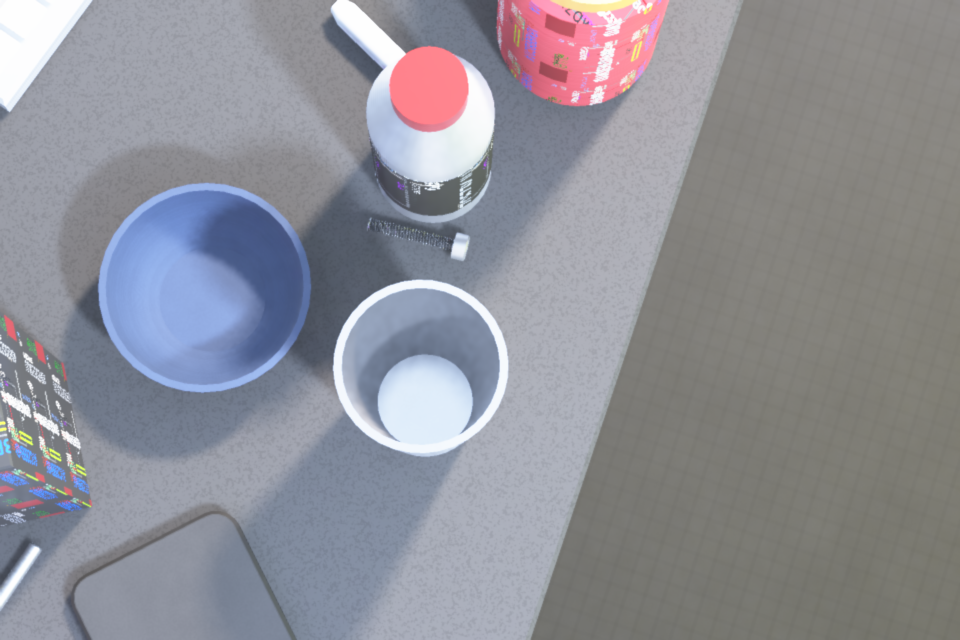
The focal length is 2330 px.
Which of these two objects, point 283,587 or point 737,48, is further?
point 737,48

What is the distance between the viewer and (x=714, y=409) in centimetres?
172.2

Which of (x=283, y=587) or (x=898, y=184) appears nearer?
(x=283, y=587)

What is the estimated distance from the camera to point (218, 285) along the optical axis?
99.8 centimetres

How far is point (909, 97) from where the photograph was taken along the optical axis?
176.0 cm

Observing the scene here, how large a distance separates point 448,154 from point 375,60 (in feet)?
0.41

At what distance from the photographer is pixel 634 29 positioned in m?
0.91

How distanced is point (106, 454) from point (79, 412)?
22 mm

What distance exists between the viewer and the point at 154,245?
3.251 feet

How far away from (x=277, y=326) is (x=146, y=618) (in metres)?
0.13

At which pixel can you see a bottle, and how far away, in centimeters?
(431, 134), 89.2 centimeters

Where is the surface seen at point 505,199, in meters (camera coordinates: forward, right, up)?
(1.009, 0.011, 0.052)

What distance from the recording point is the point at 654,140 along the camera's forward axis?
1.01m

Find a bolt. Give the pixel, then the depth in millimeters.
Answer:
[419, 236], 997 millimeters

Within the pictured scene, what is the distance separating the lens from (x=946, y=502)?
1.71 meters

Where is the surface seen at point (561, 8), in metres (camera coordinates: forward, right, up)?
(0.884, 0.031, 0.118)

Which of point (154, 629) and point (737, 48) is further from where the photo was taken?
point (737, 48)

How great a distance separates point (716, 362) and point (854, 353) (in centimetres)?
10.3

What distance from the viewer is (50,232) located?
3.296ft
